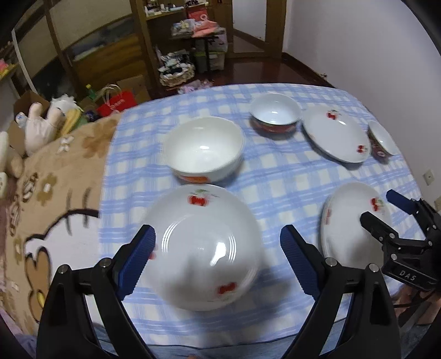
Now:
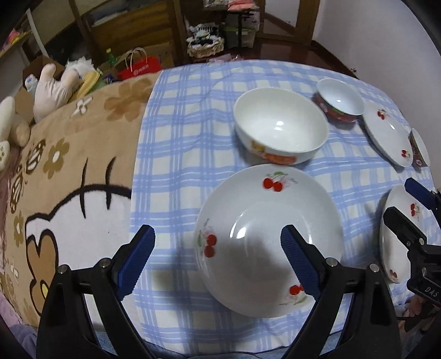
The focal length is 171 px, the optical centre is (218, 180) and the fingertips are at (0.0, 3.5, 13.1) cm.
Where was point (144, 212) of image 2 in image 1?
[108, 228]
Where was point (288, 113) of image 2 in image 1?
[213, 137]
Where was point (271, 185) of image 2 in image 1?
[195, 201]
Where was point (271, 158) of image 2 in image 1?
[190, 179]
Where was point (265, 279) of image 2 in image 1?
[194, 280]
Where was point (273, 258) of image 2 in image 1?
[200, 261]
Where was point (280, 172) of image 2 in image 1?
[201, 189]
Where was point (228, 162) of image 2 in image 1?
[166, 185]
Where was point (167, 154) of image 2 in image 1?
[124, 183]
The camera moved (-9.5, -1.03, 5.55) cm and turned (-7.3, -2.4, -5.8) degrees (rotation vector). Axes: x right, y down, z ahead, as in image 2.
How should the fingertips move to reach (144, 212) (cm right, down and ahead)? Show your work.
In image 1: (108, 228)
Lens distortion: too large to triangulate
Estimated depth: about 21.8 cm
Right of the camera: about -10.3 cm
Down from the camera: about 4.5 cm
Offset = (right, down, depth) - fingertips = (-10.3, 4.5, 21.8) - (0.0, 3.5, 13.1) = (-10.3, 1.0, 8.7) cm
Between the fingers? no
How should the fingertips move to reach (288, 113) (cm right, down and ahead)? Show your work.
In image 1: (213, 137)
Lens distortion: too large to triangulate
Estimated depth: about 24.6 cm
Right of the camera: about 11.5 cm
Down from the camera: about -10.9 cm
Offset = (right, down, depth) - fingertips = (11.5, -10.9, 24.6) - (0.0, 3.5, 13.1) = (11.5, -14.4, 11.5) cm
Between the fingers? no
